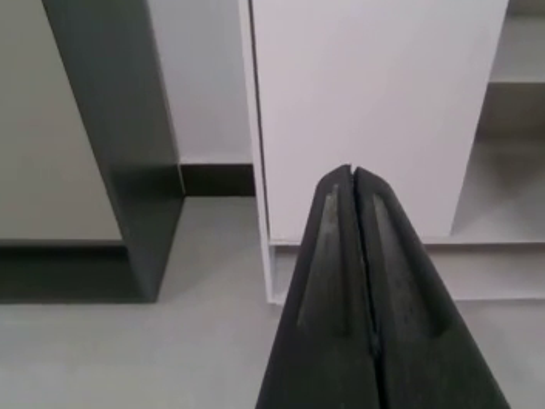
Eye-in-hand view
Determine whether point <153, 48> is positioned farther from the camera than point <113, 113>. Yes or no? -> Yes
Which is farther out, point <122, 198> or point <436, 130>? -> point <122, 198>
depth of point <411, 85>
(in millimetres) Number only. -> 490
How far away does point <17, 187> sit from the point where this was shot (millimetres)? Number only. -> 594
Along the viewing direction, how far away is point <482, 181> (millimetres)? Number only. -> 682
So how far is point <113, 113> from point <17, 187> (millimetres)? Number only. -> 136
